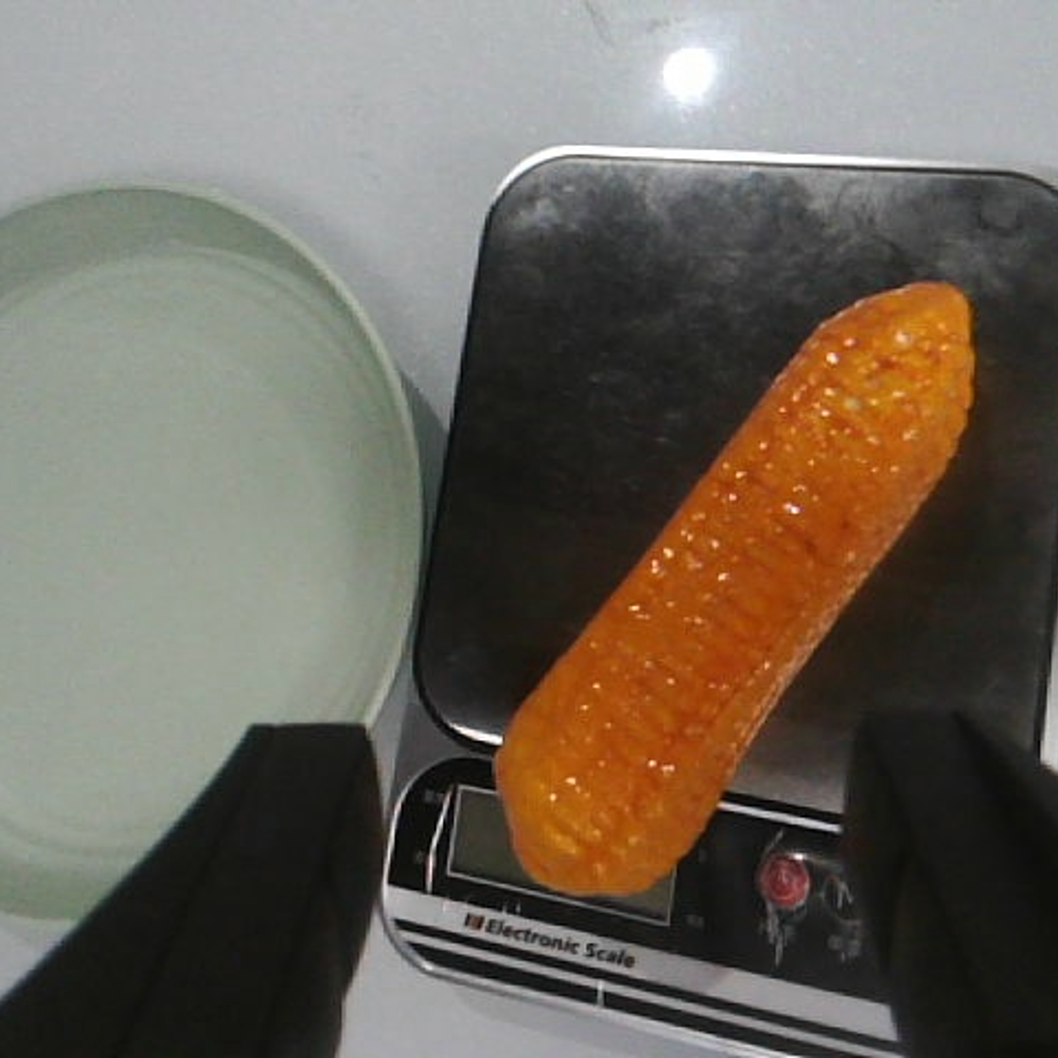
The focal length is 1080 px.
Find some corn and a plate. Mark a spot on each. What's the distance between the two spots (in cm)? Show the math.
Corn: at (624, 748), depth ≈ 19.7 cm
Plate: at (155, 483), depth ≈ 30.7 cm
Offset across the image ≈ 13.8 cm
Depth offset = 30.7 - 19.7 = 11.0 cm
Total distance = sqrt(offset across the image^2 + depth offset^2) = sqrt(13.8^2 + 11.0^2) = 17.6 cm
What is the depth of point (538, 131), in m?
0.299
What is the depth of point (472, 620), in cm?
24.9
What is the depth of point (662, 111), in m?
0.290
